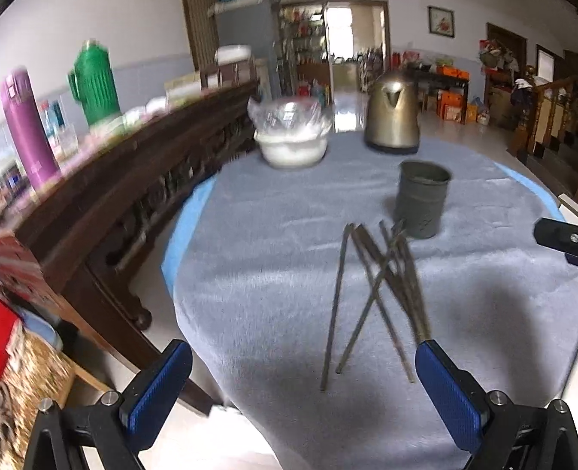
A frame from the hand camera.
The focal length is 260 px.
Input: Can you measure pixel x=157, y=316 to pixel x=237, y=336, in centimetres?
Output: 28.3 centimetres.
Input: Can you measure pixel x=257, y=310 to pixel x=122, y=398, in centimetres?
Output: 24.7 centimetres.
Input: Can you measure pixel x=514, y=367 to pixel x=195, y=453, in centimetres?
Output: 83.7 centimetres.
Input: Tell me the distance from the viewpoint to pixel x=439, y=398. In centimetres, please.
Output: 7.3 centimetres.
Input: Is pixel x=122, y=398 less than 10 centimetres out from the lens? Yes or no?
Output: Yes.
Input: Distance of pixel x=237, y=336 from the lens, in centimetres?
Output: 27.9 centimetres.
